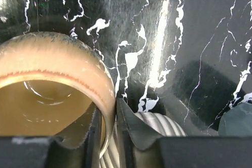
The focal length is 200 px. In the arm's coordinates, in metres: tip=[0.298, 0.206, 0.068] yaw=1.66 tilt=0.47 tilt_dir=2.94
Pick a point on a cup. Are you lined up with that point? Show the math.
Cup: at (38, 85)
Going straight down, the gripper lands at: (108, 102)
Gap right in the picture ≈ -0.058 m
Gap up in the picture ≈ -0.002 m
Picture right, in the arm's axes = (cos(yaw), sin(yaw)) = (cos(1.66), sin(1.66)) = (-0.089, 0.996)
Picture up, in the arm's axes = (-sin(yaw), cos(yaw)) = (-0.996, -0.089)
Move = gap right × picture right + gap up × picture up = -0.058 × (-0.089, 0.996) + (-0.002) × (-0.996, -0.089) = (0.007, -0.058) m
Target = tip + move = (0.298, 0.206) + (0.007, -0.058) = (0.305, 0.148) m
Length of the move = √(0.007² + (-0.058)²) = 0.058 m
Lined up (within 0.02 m)? 0.058 ≥ 0.02, so no
